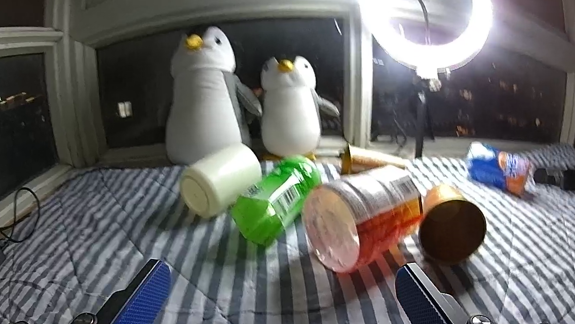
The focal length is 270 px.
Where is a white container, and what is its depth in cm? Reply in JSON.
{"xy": [220, 181], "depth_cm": 33.0}
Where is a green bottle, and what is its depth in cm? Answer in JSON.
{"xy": [278, 198], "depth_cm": 27.8}
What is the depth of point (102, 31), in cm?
48.1
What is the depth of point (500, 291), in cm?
18.6
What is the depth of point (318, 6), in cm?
48.9
